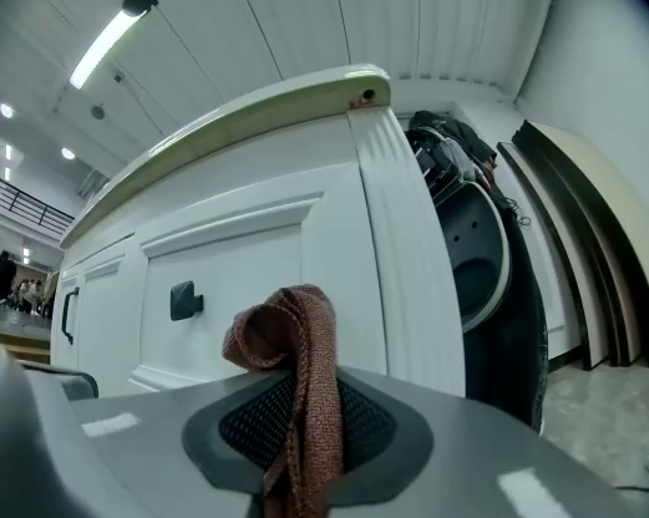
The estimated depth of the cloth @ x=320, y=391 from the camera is 76 mm.
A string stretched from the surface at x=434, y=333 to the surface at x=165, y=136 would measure 3358 mm.
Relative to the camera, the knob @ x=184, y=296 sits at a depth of 128 mm.
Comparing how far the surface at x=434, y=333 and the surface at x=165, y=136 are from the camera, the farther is the surface at x=165, y=136.
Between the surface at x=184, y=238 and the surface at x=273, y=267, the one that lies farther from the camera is the surface at x=184, y=238.
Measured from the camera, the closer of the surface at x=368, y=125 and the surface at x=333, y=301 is the surface at x=333, y=301.
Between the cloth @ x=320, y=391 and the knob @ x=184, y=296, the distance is 128 mm.
